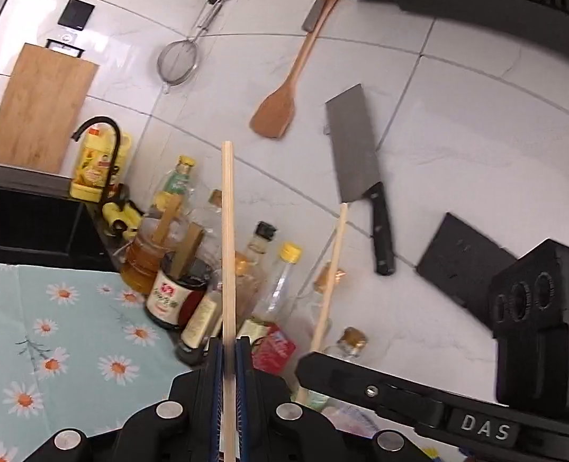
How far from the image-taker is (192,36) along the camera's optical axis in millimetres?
877

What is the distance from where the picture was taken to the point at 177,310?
1.732ft

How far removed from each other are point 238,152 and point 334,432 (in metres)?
0.636

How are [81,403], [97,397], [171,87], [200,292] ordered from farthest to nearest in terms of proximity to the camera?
[171,87], [200,292], [97,397], [81,403]

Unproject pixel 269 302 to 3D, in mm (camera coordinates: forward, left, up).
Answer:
(476, 21, -105)

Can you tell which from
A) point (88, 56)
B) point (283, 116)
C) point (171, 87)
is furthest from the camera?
point (171, 87)

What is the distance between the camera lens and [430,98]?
42.1 centimetres

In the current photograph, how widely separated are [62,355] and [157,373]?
0.147 meters

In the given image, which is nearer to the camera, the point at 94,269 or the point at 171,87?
the point at 94,269

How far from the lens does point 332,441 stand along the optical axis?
2.54 inches

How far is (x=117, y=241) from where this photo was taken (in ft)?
2.460

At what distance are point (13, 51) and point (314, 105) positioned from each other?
833 mm

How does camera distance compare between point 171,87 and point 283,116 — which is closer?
point 283,116

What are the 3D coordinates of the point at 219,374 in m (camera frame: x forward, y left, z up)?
(0.092, 0.019, -0.044)

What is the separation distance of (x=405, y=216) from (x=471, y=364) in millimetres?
212

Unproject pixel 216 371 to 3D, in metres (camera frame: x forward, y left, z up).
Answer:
(0.094, 0.021, -0.044)

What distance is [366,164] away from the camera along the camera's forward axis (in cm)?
46.1

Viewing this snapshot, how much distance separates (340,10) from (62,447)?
71.7cm

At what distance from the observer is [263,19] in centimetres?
68.6

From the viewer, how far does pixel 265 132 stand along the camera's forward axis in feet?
1.987

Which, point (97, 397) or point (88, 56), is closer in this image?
point (97, 397)

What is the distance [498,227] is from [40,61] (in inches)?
42.41

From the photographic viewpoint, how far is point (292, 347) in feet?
1.415
